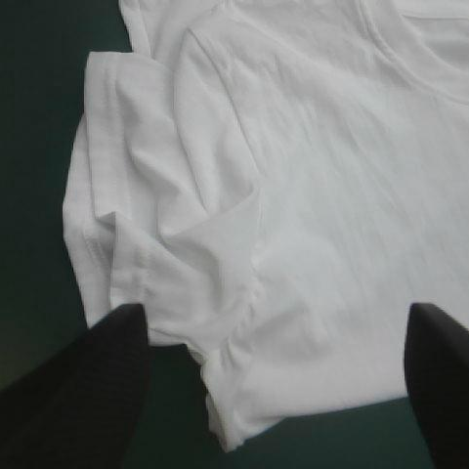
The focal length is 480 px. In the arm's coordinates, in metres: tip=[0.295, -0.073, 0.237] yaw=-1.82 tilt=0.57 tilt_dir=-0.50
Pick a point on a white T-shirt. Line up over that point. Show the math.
White T-shirt: pixel (335, 163)
Spot straight below the gripper: (239, 319)
Error right in the picture ≈ 0.061 m
Error up in the picture ≈ 0.091 m
Picture right, in the arm's axes = (cos(yaw), sin(yaw)) = (cos(-1.82), sin(-1.82)) = (-0.247, -0.969)
Picture up, in the arm's axes = (-sin(yaw), cos(yaw)) = (0.969, -0.247)
Move = error right × picture right + error up × picture up = 0.061 × (-0.247, -0.969) + 0.091 × (0.969, -0.247) = (0.073, -0.082) m
Target = tip + move = (0.295, -0.073) + (0.073, -0.082) = (0.368, -0.155) m
Length of the move = √(0.073² + (-0.082)²) = 0.110 m
Lined up already (within 0.02 m)? 0.110 ≥ 0.02, so no
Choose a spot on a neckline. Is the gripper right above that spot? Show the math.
Neckline: pixel (468, 87)
Spot straight below the gripper: (239, 319)
Error right in the picture ≈ 0.154 m
Error up in the picture ≈ 0.144 m
Picture right, in the arm's axes = (cos(yaw), sin(yaw)) = (cos(-1.82), sin(-1.82)) = (-0.247, -0.969)
Picture up, in the arm's axes = (-sin(yaw), cos(yaw)) = (0.969, -0.247)
Move = error right × picture right + error up × picture up = 0.154 × (-0.247, -0.969) + 0.144 × (0.969, -0.247) = (0.101, -0.185) m
Target = tip + move = (0.295, -0.073) + (0.101, -0.185) = (0.396, -0.258) m
Length of the move = √(0.101² + (-0.185)²) = 0.211 m
Lined up (within 0.02 m)? 0.211 ≥ 0.02, so no
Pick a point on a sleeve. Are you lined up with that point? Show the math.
Sleeve: pixel (166, 227)
Spot straight below the gripper: (239, 319)
Error right in the picture ≈ -0.039 m
Error up in the picture ≈ 0.051 m
Picture right, in the arm's axes = (cos(yaw), sin(yaw)) = (cos(-1.82), sin(-1.82)) = (-0.247, -0.969)
Picture up, in the arm's axes = (-sin(yaw), cos(yaw)) = (0.969, -0.247)
Move = error right × picture right + error up × picture up = -0.039 × (-0.247, -0.969) + 0.051 × (0.969, -0.247) = (0.059, 0.025) m
Target = tip + move = (0.295, -0.073) + (0.059, 0.025) = (0.354, -0.048) m
Length of the move = √(0.059² + 0.025²) = 0.064 m
Lined up (within 0.02 m)? 0.064 ≥ 0.02, so no
